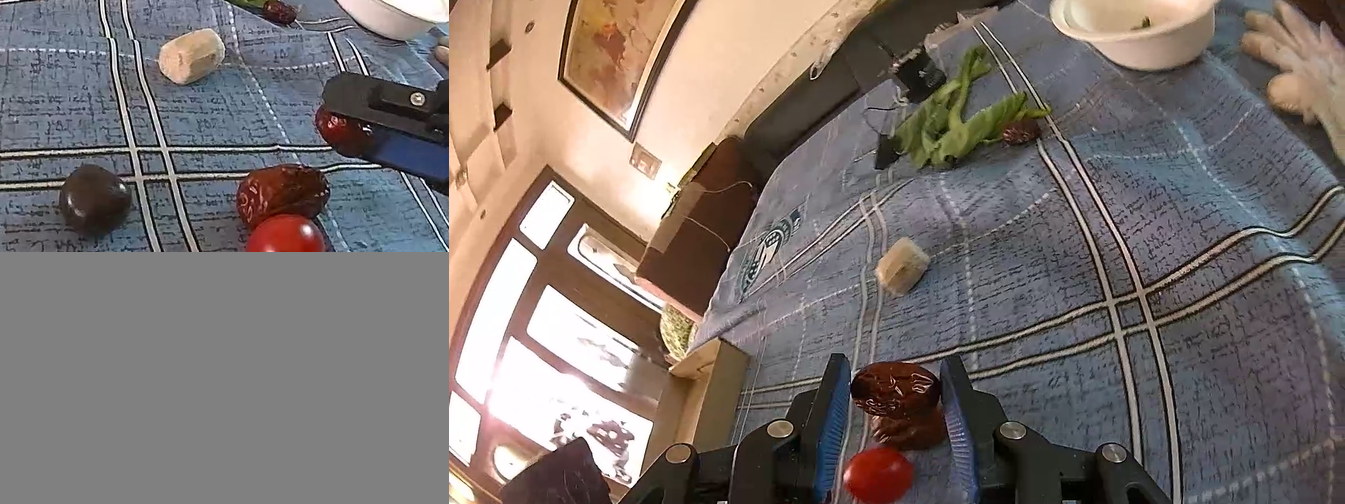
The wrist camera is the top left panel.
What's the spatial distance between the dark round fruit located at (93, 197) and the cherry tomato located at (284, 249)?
69 millimeters.
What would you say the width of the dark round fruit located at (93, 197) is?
26 millimeters.
